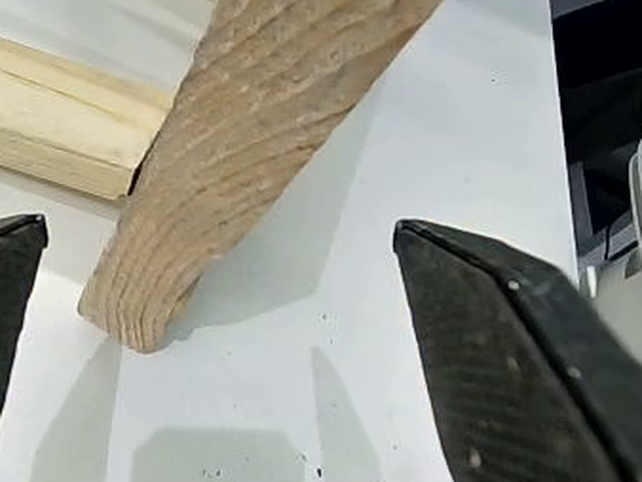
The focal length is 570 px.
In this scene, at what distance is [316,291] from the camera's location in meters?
0.187

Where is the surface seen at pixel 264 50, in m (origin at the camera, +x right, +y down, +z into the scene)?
(-0.009, -0.029, 0.087)

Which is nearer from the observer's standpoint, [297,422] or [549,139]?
[297,422]

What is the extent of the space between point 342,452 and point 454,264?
97 mm

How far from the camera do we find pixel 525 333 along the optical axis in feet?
0.220

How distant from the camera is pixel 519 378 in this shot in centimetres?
6.8

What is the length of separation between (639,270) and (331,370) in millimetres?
131

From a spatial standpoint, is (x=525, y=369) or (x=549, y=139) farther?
(x=549, y=139)

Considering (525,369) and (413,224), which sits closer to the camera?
(525,369)

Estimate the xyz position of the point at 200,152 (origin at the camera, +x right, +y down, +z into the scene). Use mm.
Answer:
(-22, -16, 104)

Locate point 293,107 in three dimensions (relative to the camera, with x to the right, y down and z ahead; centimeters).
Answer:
(-0.4, -2.2, 9.2)

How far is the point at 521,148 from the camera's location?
28.8cm

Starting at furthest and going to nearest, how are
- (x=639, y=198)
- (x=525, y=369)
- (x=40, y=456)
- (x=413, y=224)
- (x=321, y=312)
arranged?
(x=639, y=198) → (x=321, y=312) → (x=40, y=456) → (x=413, y=224) → (x=525, y=369)

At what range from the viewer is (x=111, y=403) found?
0.465 ft

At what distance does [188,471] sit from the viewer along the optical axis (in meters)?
0.142

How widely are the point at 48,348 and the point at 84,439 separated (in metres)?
0.025

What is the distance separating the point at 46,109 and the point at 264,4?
0.101 metres

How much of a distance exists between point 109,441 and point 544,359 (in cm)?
11.0

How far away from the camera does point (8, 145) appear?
150 millimetres

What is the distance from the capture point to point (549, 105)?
0.322 m

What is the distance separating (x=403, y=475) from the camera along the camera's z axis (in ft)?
0.546

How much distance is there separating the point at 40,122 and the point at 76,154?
0.046 ft

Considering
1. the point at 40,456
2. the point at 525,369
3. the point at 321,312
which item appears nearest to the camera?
the point at 525,369
